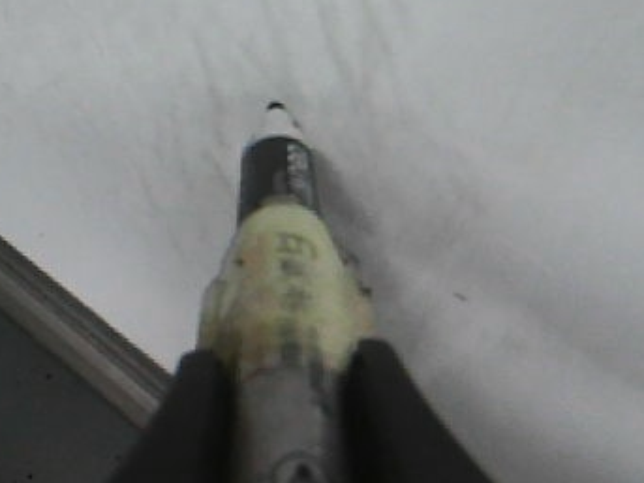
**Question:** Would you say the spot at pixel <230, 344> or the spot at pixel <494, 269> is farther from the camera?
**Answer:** the spot at pixel <494, 269>

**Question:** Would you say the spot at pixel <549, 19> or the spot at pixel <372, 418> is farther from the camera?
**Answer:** the spot at pixel <549, 19>

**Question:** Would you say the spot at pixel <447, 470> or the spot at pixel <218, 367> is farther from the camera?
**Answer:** the spot at pixel <218, 367>

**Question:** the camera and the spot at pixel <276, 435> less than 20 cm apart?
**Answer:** yes

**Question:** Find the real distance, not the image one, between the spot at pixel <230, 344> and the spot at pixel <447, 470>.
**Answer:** 4.2 cm

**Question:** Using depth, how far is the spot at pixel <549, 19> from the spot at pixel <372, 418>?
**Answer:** 9.8 cm

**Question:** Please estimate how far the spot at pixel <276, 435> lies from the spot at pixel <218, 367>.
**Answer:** 1.1 cm

